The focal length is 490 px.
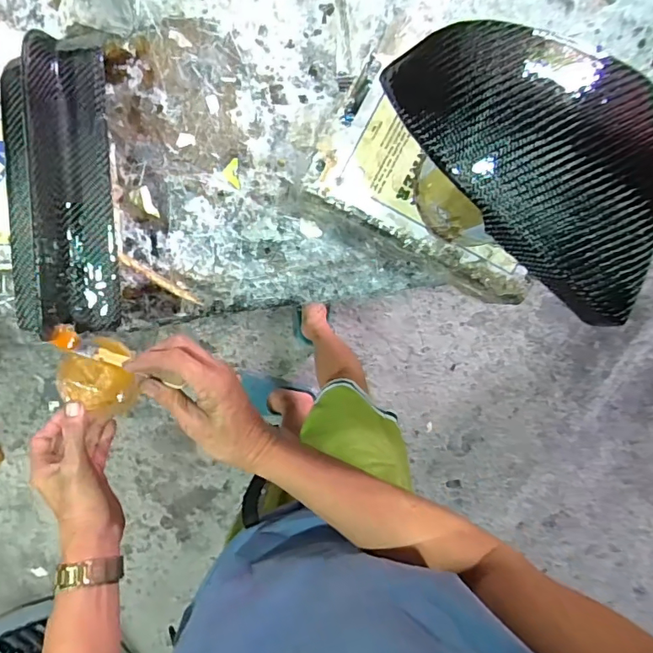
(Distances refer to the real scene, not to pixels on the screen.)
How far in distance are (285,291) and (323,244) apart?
0.072 metres

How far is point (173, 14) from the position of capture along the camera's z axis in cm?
51.7

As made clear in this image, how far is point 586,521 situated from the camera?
57.52 inches

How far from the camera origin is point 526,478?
143.7 centimetres

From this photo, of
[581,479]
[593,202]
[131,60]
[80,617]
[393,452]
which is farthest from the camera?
[581,479]

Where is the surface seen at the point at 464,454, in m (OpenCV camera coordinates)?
(0.381, 0.351, 1.372)

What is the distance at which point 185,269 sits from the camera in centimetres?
56.0

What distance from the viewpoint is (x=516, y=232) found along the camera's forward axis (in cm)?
33.5

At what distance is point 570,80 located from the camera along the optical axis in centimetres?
33.1

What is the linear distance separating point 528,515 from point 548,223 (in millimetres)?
1352

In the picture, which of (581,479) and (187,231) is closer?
(187,231)

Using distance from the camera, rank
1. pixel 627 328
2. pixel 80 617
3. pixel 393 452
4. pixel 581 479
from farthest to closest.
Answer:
pixel 581 479 → pixel 627 328 → pixel 393 452 → pixel 80 617

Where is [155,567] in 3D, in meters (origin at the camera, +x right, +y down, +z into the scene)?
(-0.487, 0.681, 1.411)

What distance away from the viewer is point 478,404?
1.391 metres

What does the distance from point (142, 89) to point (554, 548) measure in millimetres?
1573

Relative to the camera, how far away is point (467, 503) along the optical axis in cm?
139.7

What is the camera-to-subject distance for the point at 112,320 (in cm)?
46.0

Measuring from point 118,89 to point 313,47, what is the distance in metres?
0.224

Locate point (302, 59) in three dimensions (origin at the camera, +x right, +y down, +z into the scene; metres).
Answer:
(-0.027, -0.302, 0.537)

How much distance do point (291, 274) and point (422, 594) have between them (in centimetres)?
35.4

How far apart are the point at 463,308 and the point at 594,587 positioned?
91.7cm

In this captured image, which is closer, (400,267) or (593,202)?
(593,202)

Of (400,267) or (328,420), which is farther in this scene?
(328,420)
